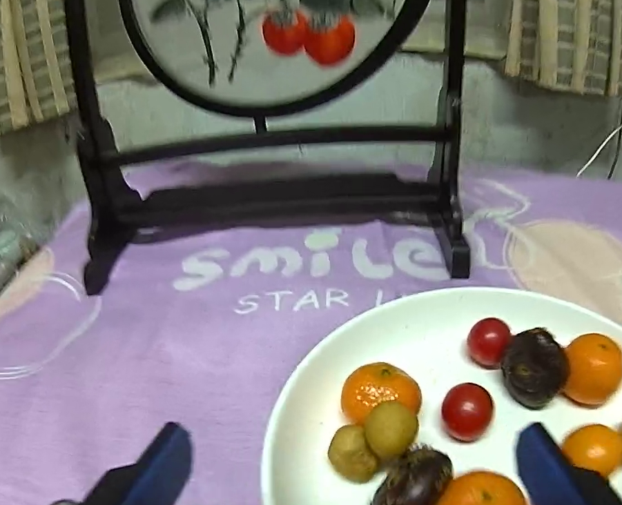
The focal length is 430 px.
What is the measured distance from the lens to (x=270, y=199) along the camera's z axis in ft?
1.322

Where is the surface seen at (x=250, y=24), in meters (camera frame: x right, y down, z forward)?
(-0.054, -0.194, 0.320)

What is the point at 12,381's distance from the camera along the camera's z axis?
0.842 ft

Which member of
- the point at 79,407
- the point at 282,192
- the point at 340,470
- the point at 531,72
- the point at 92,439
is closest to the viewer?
the point at 340,470

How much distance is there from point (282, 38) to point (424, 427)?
305 millimetres

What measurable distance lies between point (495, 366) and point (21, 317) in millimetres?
395

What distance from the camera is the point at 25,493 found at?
0.181 meters

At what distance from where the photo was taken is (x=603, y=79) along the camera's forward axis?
708 mm

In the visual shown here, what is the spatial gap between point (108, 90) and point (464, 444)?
1084mm

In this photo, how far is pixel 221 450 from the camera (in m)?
0.216

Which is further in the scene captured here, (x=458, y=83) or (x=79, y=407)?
(x=458, y=83)

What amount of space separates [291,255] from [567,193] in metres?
0.341

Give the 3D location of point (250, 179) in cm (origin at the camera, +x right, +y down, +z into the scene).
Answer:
(-6.0, -7.3, 41.1)

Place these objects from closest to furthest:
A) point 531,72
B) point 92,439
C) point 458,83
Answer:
point 92,439 → point 458,83 → point 531,72

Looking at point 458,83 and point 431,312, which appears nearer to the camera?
point 431,312

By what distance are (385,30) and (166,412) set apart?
11.90 inches

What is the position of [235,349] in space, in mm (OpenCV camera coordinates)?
(-52, 65, 281)

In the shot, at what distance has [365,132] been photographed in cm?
36.7

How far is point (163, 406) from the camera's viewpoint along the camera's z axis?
0.243m

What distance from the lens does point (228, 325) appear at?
0.987 feet

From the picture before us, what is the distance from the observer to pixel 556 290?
0.310 metres

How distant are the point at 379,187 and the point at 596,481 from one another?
34.6 cm

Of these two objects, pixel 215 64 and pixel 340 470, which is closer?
pixel 340 470
